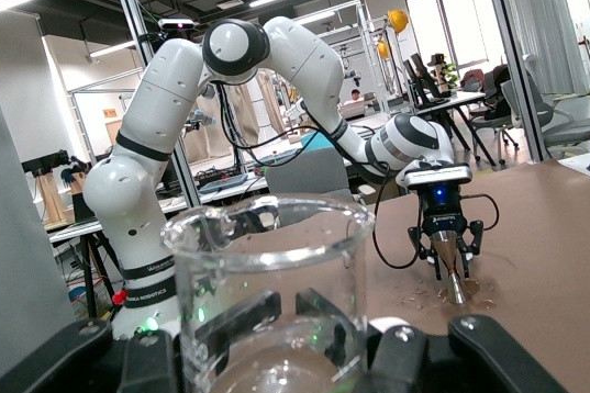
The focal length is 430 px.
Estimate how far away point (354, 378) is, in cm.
9.2
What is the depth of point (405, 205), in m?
1.322
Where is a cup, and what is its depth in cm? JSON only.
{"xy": [271, 293], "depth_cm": 9.3}
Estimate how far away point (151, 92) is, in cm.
75.6
